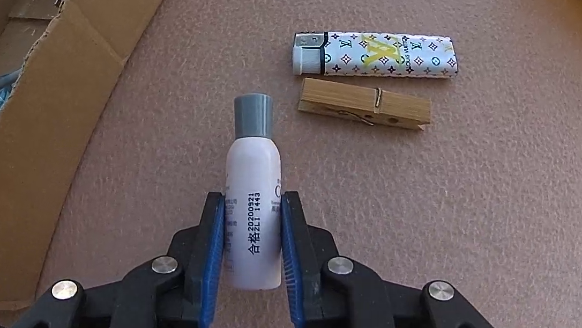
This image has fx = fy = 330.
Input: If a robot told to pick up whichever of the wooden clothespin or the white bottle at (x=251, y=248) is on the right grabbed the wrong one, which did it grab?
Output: the white bottle
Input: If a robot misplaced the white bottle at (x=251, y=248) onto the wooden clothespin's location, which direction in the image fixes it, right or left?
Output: left
